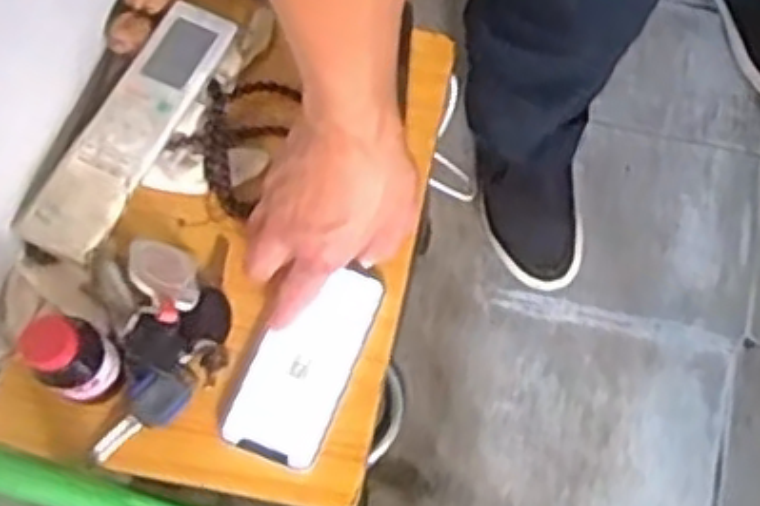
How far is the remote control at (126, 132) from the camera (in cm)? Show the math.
Edges: (212, 12), (45, 253)
True size across the line of sight ≈ 19.5 cm
Size in pixels = sqrt((212 - 45)^2 + (253 - 12)^2) = 293 px
Focal length ≈ 1080 px
Depth = focal length * true size / size in pixels = 1080 * 19.5 / 293 = 71.9 cm
